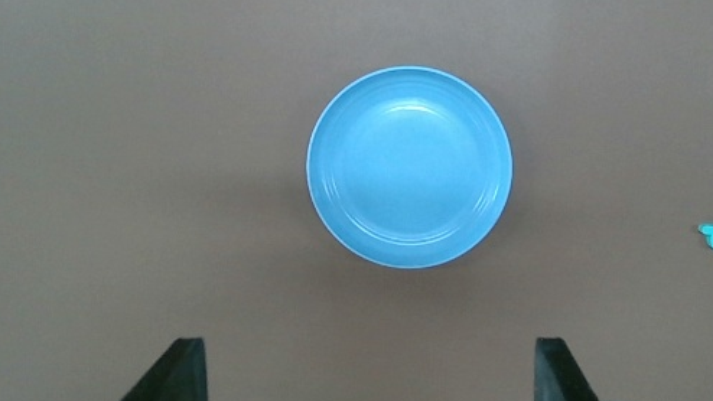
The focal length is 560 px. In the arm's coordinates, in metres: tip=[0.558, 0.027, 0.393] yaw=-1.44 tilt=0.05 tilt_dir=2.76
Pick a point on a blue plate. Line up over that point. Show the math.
Blue plate: pixel (410, 155)
Going straight down, the gripper lands at: (407, 148)
Offset right in the image ~ 0.002 m
Offset up in the image ~ -0.006 m
Image right, in the arm's axes = (cos(yaw), sin(yaw)) = (cos(-1.44), sin(-1.44)) = (0.130, -0.991)
Image up, in the arm's axes = (-sin(yaw), cos(yaw)) = (0.991, 0.130)
Move = offset right * image right + offset up * image up = 0.002 * (0.130, -0.991) + (-0.006) * (0.991, 0.130) = (-0.006, -0.003) m
Goal = tip + move = (0.558, 0.027) + (-0.006, -0.003) = (0.552, 0.024) m
Distance to move = sqrt((-0.006)**2 + (-0.003)**2) = 0.007 m
Lined up before the move (within 0.02 m)? 0.007 < 0.02, so yes
